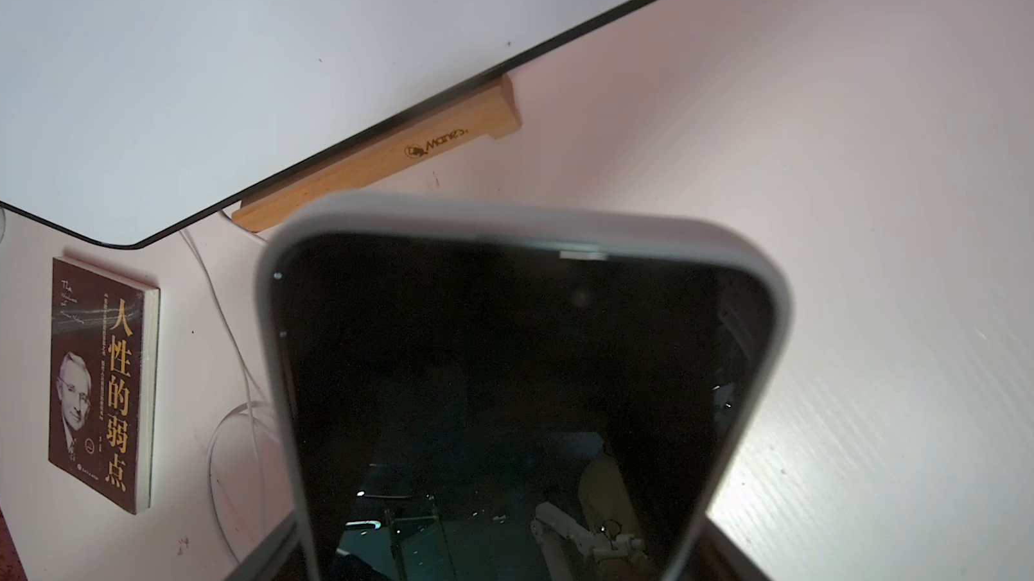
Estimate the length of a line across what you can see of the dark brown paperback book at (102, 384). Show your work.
Real size ≈ 21.4 cm
Endpoints: (99, 493), (106, 271)
Size in the image = √((106 − 99)² + (493 − 271)²) = 222 px
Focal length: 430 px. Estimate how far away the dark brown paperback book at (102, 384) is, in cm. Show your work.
Distance from the camera = focal length × real size ÷ size in the image = 430 × 21.4 ÷ 222 = 41.5 cm
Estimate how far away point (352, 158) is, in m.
0.240
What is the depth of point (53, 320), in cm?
44.5
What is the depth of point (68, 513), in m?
0.487
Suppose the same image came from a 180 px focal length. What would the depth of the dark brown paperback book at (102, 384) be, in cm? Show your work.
Distance from the camera = focal length × real size ÷ size in the image = 180 × 21.4 ÷ 222 = 17.4 cm
